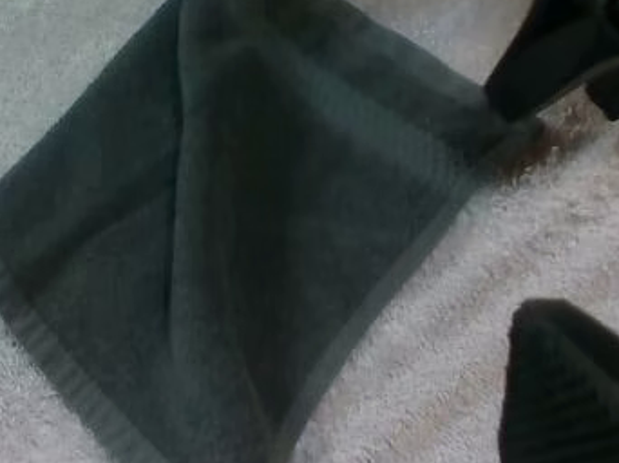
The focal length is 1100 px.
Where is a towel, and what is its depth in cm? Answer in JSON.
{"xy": [192, 252], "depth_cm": 47.1}
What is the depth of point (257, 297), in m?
0.459
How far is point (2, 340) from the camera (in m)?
0.454
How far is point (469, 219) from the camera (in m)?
0.482
